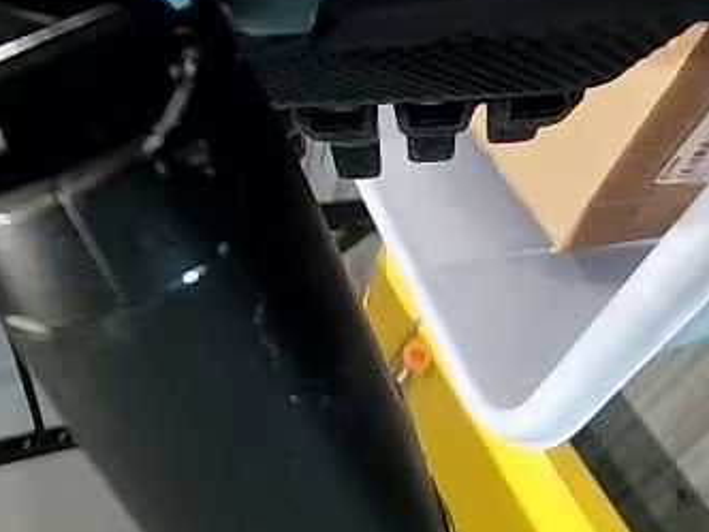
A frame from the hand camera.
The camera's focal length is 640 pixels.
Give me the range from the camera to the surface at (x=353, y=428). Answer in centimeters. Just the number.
6
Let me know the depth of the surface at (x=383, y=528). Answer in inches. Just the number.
3
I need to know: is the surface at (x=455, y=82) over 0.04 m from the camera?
Yes
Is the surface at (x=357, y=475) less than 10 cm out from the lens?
Yes
